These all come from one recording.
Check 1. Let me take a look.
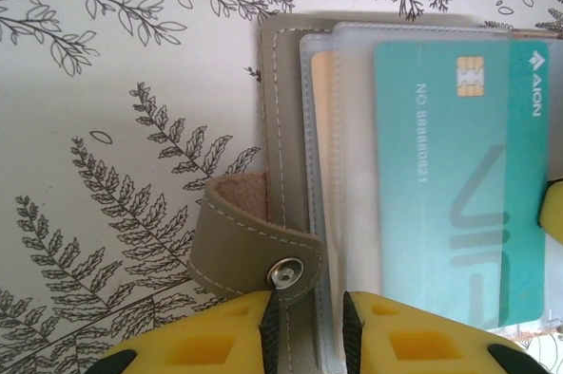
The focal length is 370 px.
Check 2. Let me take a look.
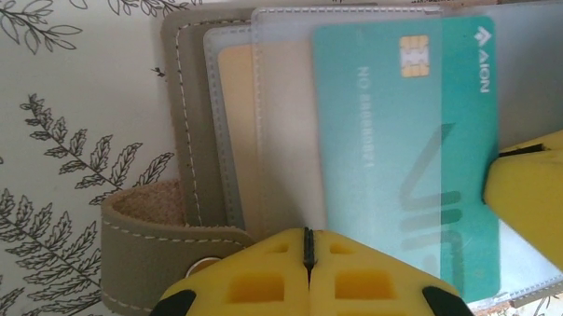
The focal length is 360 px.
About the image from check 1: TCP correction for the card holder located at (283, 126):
Left by 0.3 in; up by 1.5 in
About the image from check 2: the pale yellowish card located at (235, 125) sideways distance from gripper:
Left by 0.7 in
